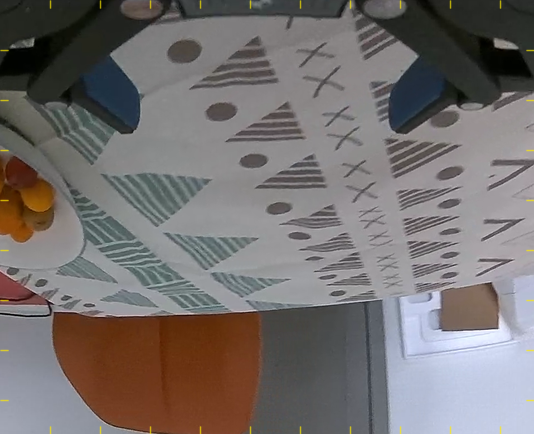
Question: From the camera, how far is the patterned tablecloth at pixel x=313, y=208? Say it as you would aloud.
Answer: Thirty centimetres

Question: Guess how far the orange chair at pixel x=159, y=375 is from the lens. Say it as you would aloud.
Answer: Seventy-eight centimetres

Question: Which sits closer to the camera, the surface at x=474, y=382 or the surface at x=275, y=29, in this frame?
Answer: The surface at x=275, y=29

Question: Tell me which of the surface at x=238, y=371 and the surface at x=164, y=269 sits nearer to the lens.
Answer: The surface at x=164, y=269

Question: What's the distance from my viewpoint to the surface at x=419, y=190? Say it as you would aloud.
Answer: Twenty-eight centimetres

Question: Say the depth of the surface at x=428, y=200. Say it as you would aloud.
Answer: Thirty centimetres

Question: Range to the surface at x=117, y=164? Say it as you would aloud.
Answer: Twenty-seven centimetres

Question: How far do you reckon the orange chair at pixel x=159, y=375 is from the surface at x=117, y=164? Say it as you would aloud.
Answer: Sixty-three centimetres

